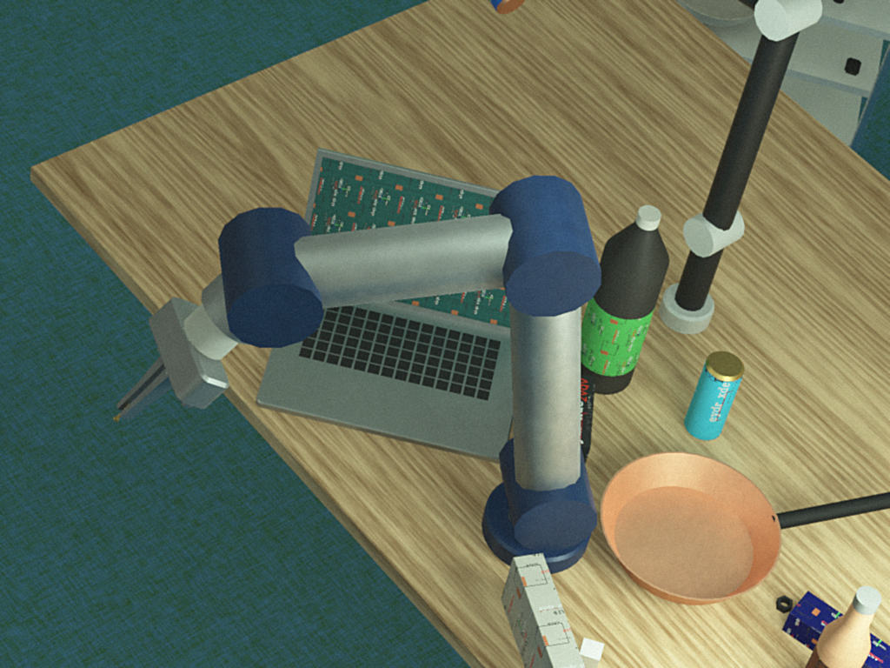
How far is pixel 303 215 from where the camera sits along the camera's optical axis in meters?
3.191

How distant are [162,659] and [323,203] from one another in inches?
35.94

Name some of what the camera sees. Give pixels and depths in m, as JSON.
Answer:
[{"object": "can", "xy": [713, 395], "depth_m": 2.946}, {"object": "cube", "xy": [591, 652], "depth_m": 2.728}]

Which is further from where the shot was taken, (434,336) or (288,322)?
(434,336)

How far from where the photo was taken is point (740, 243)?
329.0cm

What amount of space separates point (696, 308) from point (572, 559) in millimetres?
485

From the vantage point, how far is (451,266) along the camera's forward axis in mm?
2423

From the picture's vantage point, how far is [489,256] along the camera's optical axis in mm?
2420

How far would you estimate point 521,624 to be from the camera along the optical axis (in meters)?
2.721

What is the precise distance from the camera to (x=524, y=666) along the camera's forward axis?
272.9 cm

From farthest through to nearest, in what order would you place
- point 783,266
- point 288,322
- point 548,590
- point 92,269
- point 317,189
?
point 92,269 → point 783,266 → point 317,189 → point 548,590 → point 288,322

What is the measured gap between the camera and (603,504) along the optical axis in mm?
2864

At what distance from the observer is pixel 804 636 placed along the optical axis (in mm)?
2805

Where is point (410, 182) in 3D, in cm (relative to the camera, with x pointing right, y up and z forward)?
(-4.6, 20.5, 298.9)

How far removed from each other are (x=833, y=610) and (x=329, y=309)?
79.7 centimetres

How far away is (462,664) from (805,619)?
3.089 feet

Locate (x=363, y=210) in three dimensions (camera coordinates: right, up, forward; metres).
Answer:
(-0.111, 0.169, 3.017)

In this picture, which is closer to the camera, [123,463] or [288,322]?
[288,322]
